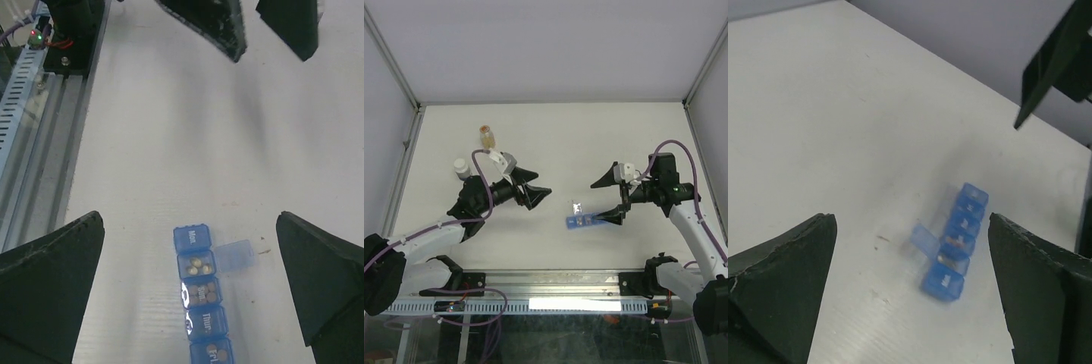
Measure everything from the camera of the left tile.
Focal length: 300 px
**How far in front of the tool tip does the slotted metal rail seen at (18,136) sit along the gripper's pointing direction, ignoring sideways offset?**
22.3 centimetres

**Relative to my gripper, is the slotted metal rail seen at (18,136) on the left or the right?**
Left

